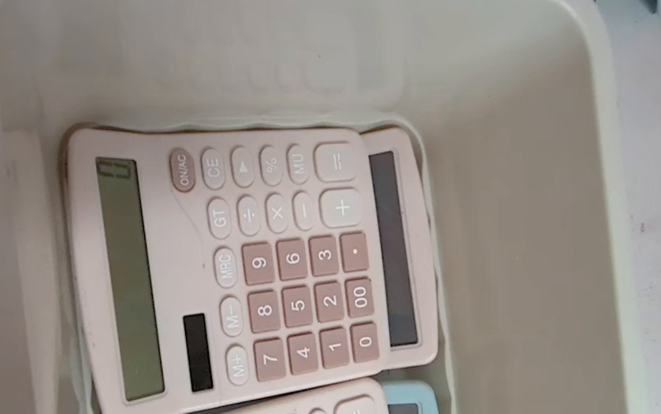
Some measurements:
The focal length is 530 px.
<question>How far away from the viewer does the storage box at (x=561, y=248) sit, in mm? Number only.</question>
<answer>213</answer>
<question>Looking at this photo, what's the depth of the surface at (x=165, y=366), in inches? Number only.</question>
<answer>8.7</answer>
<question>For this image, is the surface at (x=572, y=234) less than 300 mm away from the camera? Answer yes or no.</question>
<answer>yes</answer>
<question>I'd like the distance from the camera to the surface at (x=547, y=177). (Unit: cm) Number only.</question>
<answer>21.8</answer>
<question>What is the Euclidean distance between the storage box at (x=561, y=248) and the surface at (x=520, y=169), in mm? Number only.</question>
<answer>36</answer>
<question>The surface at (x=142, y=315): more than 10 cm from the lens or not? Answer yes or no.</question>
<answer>yes</answer>
